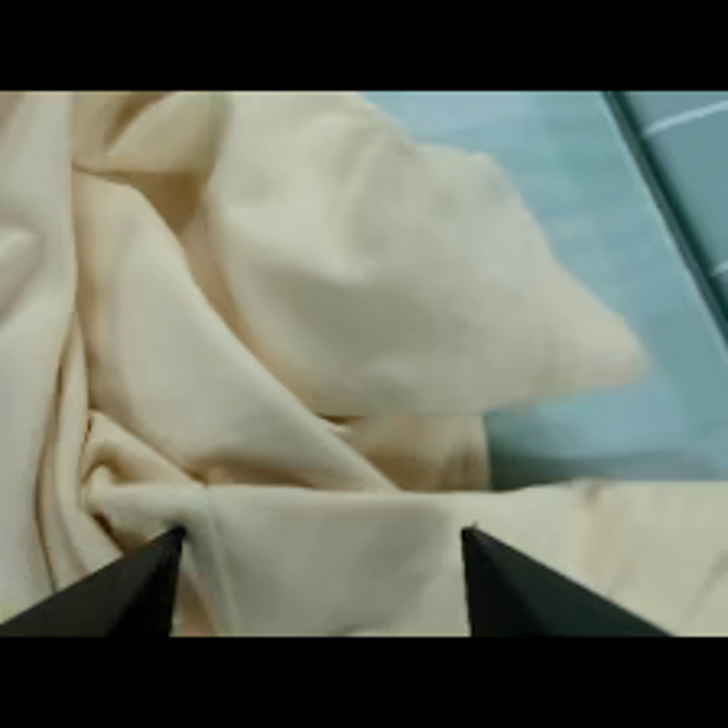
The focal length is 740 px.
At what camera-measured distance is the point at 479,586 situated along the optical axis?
0.596ft

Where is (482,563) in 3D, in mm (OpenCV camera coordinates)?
(40, 38, 178)

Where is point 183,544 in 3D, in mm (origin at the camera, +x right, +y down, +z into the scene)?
(-37, 39, 207)

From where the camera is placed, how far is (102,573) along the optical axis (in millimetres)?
160

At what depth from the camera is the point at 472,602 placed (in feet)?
0.615

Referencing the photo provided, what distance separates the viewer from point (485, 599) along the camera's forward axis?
17.7cm

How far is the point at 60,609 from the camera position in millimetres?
141

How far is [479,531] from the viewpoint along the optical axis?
0.194 metres

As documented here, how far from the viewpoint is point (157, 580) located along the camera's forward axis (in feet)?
0.559

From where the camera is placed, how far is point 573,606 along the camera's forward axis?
145 millimetres

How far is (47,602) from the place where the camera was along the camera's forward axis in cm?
14.5
